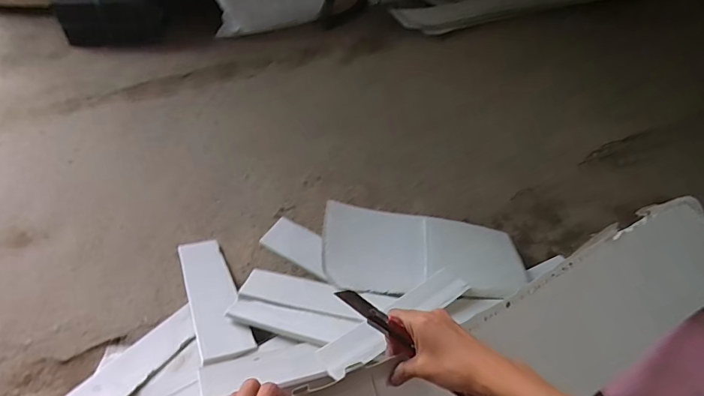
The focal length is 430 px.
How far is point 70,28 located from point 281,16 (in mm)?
713

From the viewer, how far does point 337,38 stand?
5.184 ft

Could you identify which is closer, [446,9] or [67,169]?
[67,169]

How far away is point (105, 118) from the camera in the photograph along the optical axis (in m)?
1.16

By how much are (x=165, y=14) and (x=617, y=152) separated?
5.035ft

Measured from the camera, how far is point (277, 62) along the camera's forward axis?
1.46 meters

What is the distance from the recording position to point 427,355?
0.39m

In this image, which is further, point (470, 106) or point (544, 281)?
point (470, 106)

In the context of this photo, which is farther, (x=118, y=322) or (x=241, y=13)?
(x=241, y=13)

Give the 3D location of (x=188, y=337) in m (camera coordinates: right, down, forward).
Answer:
(-0.254, 0.217, 0.671)

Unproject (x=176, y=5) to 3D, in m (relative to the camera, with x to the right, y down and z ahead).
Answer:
(-0.622, -0.683, 1.537)

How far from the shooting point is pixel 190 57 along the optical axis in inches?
58.77

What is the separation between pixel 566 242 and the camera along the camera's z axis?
2.929ft

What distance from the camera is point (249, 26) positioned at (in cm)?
158.4

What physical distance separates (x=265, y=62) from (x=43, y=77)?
2.205 feet

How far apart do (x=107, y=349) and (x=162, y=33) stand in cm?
128.0

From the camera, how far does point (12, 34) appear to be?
151.4cm

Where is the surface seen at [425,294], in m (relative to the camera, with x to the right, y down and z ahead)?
(0.123, 0.163, 0.730)

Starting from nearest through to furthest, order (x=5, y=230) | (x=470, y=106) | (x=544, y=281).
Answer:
1. (x=544, y=281)
2. (x=5, y=230)
3. (x=470, y=106)

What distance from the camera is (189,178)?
99.7cm

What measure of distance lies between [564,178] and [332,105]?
659mm

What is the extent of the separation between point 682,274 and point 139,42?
1.71m

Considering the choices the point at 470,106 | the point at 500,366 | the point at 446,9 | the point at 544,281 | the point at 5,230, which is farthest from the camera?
the point at 446,9
